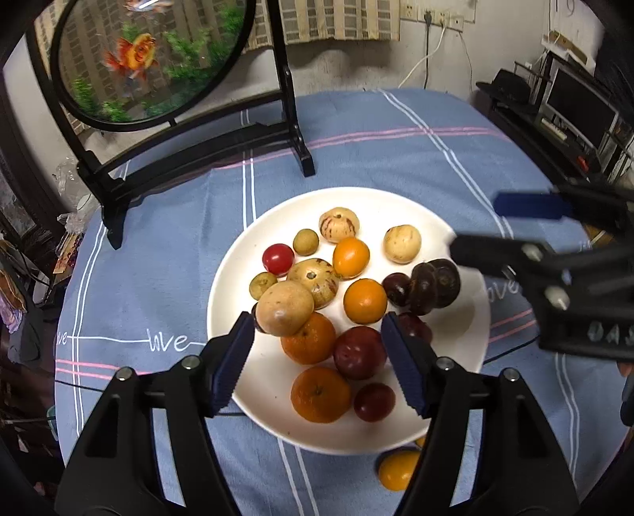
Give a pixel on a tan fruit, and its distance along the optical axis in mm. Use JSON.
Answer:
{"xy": [282, 307], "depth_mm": 164}

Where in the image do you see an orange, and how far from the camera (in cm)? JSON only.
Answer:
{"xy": [308, 339], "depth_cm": 17.5}

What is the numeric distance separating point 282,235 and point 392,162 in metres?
0.193

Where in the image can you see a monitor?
(574, 103)

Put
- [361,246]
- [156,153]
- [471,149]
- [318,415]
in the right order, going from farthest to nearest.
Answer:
[156,153], [471,149], [361,246], [318,415]

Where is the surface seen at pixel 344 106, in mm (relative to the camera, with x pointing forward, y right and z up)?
(415, 55, 283)

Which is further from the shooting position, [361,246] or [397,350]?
[361,246]

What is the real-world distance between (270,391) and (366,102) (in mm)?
501

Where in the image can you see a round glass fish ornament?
(150,59)

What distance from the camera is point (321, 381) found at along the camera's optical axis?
15.4cm

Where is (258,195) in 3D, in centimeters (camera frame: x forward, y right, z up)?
(32.0, -8.0, 7.7)

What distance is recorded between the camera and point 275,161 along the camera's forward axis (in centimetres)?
36.0

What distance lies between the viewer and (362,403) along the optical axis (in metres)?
0.151

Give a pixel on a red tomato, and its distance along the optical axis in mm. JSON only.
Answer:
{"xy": [278, 258], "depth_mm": 225}

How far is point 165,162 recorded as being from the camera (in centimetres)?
31.3

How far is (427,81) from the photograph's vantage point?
826mm

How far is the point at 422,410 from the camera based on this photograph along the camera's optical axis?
6.1 cm

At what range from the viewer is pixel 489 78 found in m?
0.773

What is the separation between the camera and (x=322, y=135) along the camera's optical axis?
376 mm

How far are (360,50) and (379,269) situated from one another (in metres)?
0.953

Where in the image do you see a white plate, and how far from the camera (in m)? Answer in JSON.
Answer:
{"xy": [254, 400], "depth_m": 0.163}

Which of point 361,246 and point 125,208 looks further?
point 125,208

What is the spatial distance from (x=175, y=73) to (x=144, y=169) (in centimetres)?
16.6
